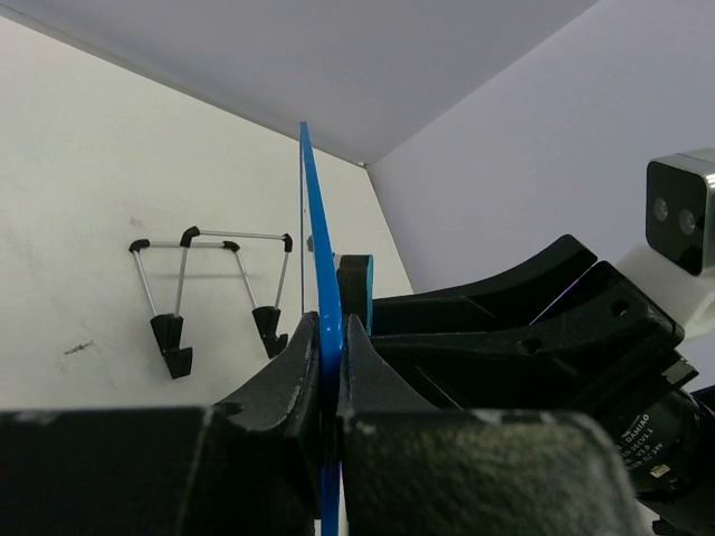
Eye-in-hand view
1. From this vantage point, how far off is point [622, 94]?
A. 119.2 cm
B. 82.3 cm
B. 82.3 cm
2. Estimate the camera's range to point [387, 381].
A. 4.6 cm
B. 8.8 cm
B. 8.8 cm
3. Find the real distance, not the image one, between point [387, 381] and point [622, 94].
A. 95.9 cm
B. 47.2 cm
A. 95.9 cm
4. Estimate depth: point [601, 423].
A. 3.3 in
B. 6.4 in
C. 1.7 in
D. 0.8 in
B. 6.4 in
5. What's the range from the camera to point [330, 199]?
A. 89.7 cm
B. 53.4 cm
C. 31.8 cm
A. 89.7 cm
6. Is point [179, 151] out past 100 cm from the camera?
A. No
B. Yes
A. No
